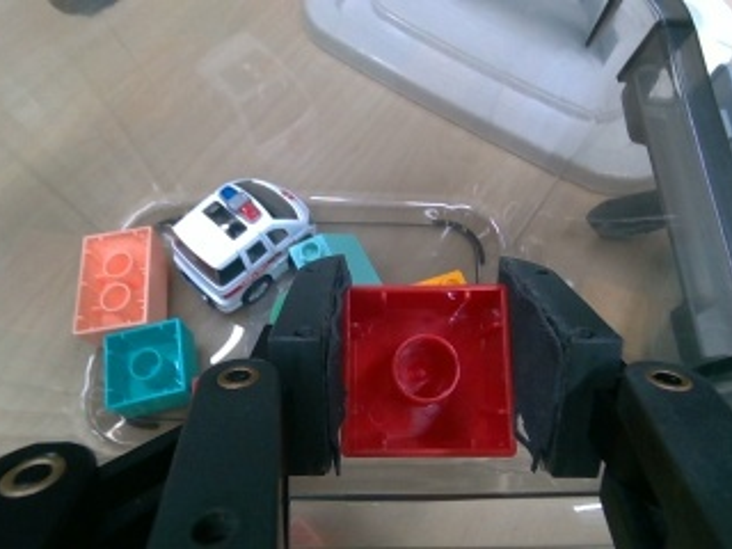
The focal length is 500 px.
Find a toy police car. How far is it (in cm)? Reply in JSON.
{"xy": [239, 229], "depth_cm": 20.7}
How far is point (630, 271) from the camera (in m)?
0.251
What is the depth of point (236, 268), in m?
0.210
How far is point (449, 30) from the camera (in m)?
0.303
